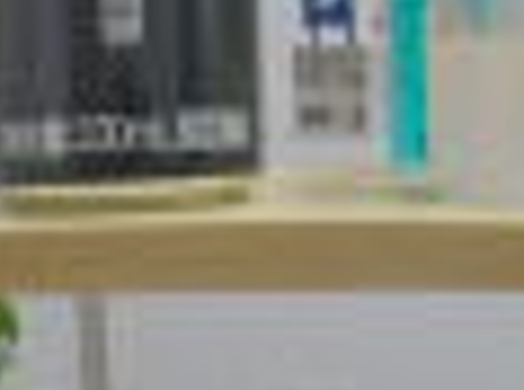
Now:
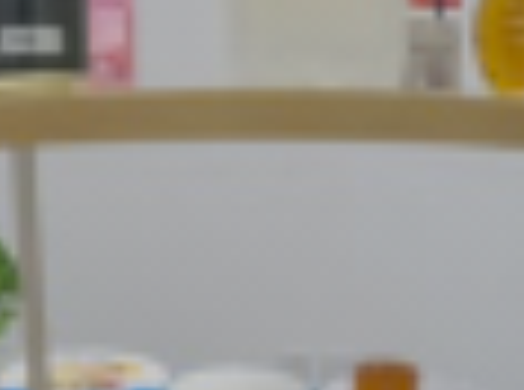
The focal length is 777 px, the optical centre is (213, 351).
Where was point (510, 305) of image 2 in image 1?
[509, 335]
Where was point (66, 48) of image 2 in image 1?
[249, 141]
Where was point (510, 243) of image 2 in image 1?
hidden
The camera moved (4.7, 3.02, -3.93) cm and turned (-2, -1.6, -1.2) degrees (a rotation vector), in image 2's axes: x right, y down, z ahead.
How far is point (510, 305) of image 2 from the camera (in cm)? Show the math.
Match in image 1: (509, 335)
Lens distortion: too large to triangulate
Depth: about 197.3 cm
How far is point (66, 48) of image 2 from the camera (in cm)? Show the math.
Match in image 1: (249, 141)
Lens distortion: too large to triangulate
Depth: about 17.9 cm
